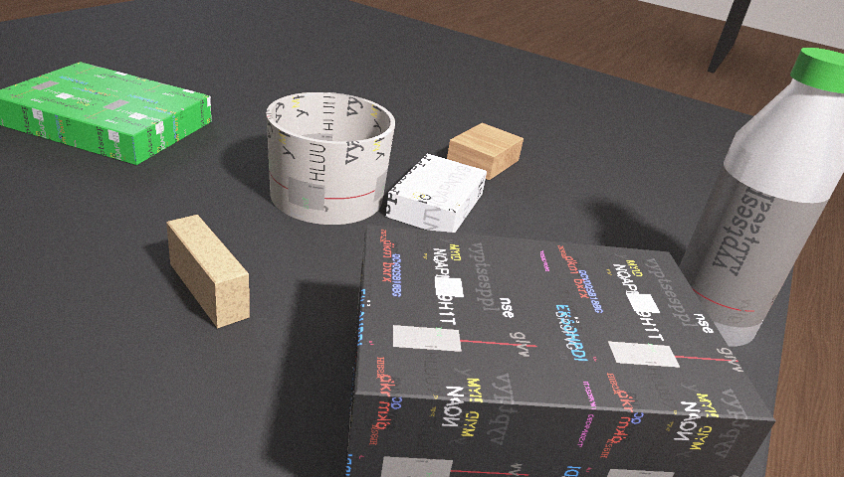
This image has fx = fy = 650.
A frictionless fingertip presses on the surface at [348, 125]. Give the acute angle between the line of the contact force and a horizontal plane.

about 3 degrees

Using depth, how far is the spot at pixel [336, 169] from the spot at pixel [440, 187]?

about 8.2 cm

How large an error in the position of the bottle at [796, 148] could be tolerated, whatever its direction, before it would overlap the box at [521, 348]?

about 4.2 cm

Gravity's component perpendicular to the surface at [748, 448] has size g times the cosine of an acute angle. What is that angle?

about 90 degrees

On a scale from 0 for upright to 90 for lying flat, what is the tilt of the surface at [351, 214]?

about 3 degrees

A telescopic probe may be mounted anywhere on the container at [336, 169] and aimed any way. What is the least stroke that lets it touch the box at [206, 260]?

about 7.2 cm

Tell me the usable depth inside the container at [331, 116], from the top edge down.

about 5.9 cm

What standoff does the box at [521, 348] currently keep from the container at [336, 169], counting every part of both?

about 10.0 cm

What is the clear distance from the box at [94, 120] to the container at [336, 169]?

about 9.5 cm

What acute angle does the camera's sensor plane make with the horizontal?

about 57 degrees

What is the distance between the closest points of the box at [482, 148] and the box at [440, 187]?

about 2.6 cm

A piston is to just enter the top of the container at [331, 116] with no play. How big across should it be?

about 8.1 cm

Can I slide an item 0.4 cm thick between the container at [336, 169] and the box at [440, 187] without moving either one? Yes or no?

yes

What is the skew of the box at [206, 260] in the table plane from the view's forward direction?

about 43 degrees

